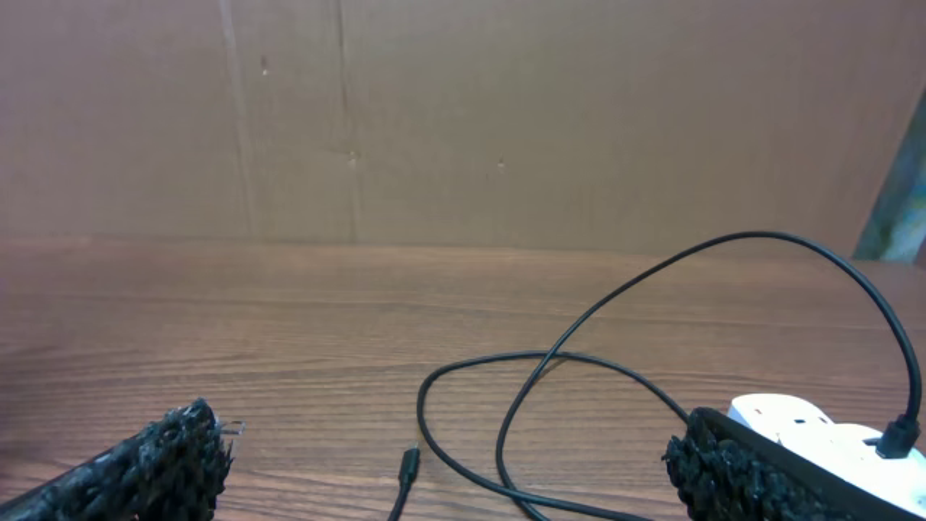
finger alignment to the connector at pixel (x=902, y=433):
right by 0.238 m, then down by 0.119 m
forward TCP travel left to the connector at pixel (x=902, y=433):
0.120 m
